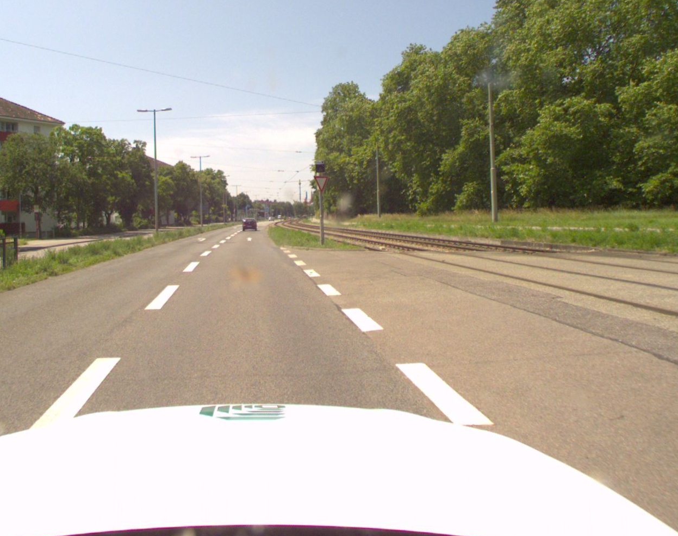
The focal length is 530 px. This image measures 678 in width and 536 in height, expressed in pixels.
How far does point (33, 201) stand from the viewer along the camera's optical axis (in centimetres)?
4874

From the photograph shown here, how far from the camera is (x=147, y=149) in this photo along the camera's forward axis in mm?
73726

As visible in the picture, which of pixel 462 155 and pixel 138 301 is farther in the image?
pixel 462 155

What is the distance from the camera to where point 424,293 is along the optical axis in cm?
968

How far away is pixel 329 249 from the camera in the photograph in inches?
857

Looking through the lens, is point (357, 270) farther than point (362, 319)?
Yes

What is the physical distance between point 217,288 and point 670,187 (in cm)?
4616

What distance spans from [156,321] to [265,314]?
1.65 meters

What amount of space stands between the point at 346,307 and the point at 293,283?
11.8ft

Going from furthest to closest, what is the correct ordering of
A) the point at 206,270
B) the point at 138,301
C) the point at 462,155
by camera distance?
the point at 462,155 → the point at 206,270 → the point at 138,301

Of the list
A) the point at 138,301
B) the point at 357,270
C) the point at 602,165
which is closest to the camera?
the point at 138,301

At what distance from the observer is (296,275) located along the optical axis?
524 inches

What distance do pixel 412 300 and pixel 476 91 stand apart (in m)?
55.7

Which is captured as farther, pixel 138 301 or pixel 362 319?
pixel 138 301

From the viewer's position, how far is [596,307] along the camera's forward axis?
26.6 feet

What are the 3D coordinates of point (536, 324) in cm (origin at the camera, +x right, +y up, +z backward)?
(224, -61, -700)

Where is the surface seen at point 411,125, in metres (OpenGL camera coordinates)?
(7.82, 16.23, -61.77)

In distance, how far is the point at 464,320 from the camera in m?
7.30

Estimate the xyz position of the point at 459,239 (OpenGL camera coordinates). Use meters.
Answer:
(5.51, 1.47, -27.20)

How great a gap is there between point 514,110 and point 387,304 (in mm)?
52092

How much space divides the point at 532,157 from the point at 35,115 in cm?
5658

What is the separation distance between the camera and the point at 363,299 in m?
9.19

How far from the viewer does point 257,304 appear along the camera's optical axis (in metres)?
9.09
